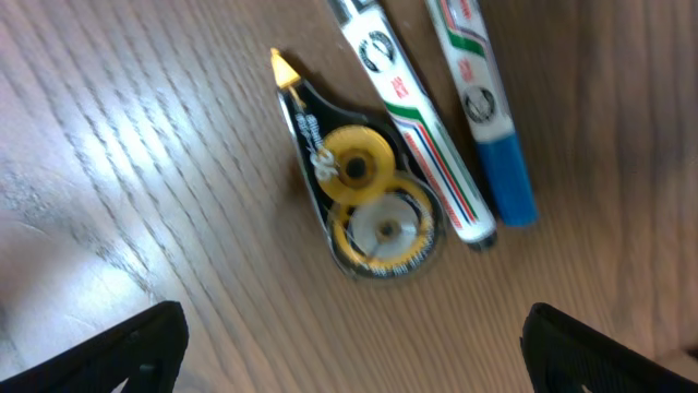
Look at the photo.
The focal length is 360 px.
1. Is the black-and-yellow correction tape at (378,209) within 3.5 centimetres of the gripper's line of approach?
Yes.
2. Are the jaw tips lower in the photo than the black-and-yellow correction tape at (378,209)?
Yes.
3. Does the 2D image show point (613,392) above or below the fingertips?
Below.
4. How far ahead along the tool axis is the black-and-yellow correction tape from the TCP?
4.9 centimetres.
